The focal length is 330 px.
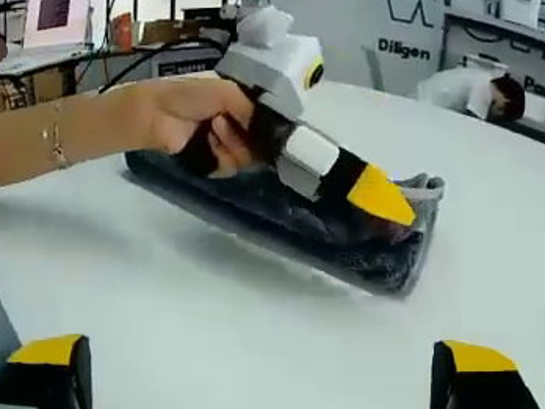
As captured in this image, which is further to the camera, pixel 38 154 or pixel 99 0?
pixel 99 0

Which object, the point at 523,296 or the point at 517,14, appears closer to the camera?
the point at 523,296

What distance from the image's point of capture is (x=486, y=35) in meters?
1.937

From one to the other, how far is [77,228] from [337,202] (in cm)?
24.3

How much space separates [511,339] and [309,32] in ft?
9.730

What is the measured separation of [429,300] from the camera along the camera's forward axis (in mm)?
237

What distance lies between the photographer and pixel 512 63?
190.4 centimetres

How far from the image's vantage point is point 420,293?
24.3 centimetres

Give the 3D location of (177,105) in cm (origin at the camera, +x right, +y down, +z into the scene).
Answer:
(-7.0, -7.3, 23.0)

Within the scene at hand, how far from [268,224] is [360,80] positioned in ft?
8.798

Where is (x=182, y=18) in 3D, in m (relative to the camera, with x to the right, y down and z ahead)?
(-1.239, -2.569, 3.916)

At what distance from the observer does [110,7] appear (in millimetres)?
4603

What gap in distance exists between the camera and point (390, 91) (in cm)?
259.1

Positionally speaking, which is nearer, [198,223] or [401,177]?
[198,223]

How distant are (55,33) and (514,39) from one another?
286.4 cm

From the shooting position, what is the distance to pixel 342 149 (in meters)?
0.230

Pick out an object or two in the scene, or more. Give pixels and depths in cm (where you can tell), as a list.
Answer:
- towel [277,209]: 27.6 cm
- bracelet [54,138]

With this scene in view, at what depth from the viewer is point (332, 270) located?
0.266m
